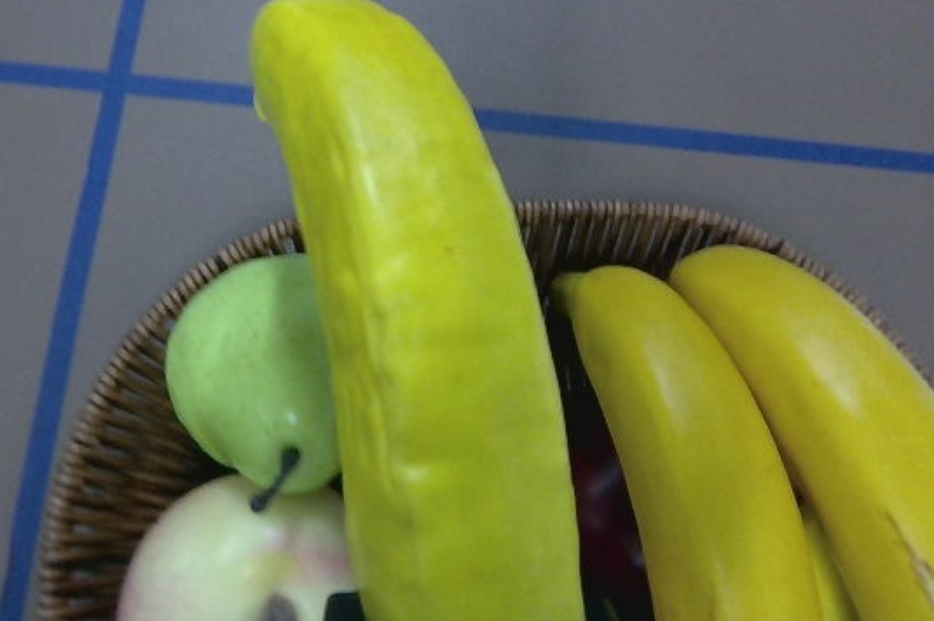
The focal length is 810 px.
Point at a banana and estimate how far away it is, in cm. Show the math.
Location: (865, 433)
Edges: (786, 456), (923, 379)
Apparent size = sqrt((923 - 786)^2 + (456 - 379)^2) = 157 px
Real size ≈ 4.1 cm
Distance from the camera = focal length * real size / apparent size = 810 * 4.1 / 157 = 21.2 cm
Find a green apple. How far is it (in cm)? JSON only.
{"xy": [248, 384], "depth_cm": 22.8}
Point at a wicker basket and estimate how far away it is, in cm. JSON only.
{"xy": [128, 459], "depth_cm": 27.4}
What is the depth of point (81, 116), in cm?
34.7
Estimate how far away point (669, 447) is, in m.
0.215
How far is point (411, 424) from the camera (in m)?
0.115
